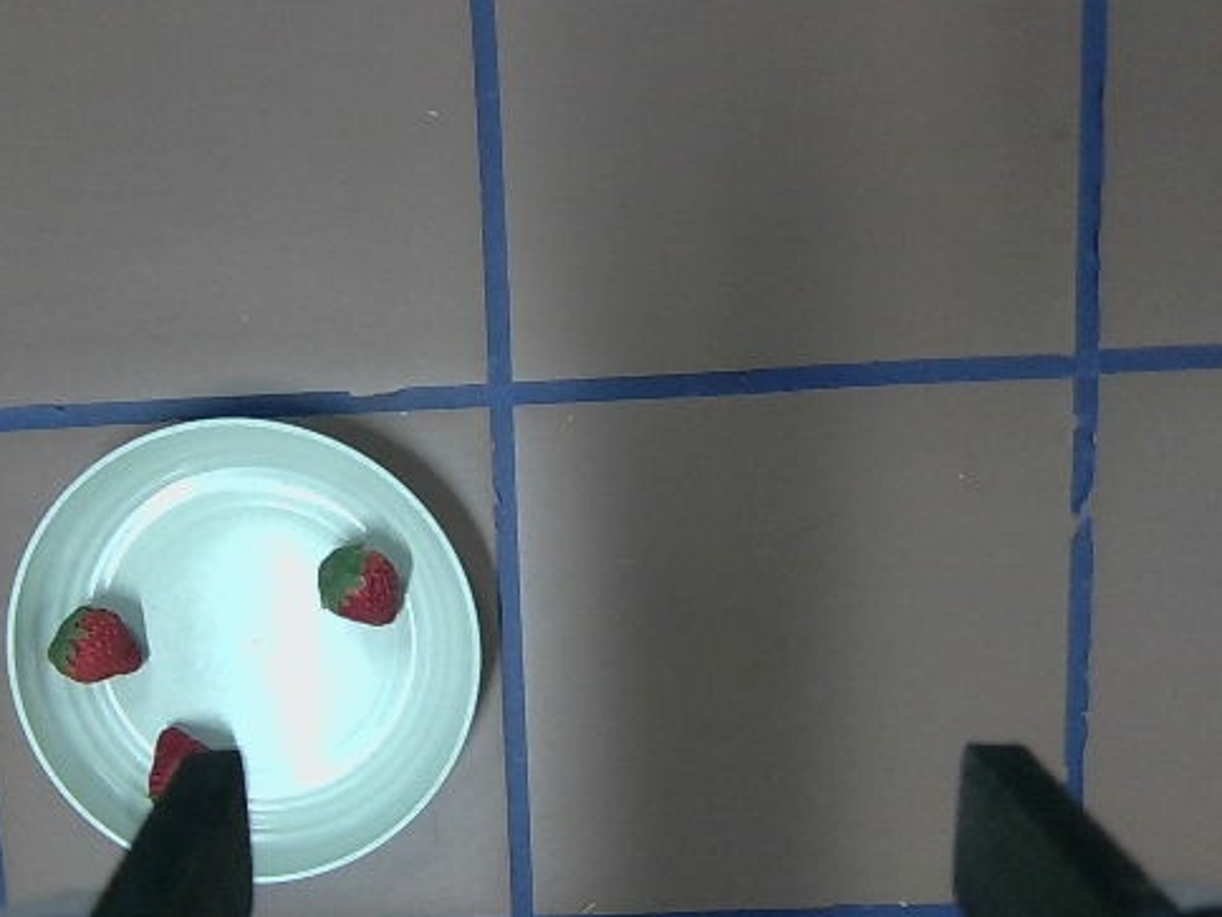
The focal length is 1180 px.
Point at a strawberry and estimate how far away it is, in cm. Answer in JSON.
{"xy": [94, 645], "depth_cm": 49.0}
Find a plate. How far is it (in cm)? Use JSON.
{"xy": [200, 529], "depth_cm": 50.2}
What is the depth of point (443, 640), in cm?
49.7
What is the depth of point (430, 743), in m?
0.500
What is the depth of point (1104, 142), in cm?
46.8
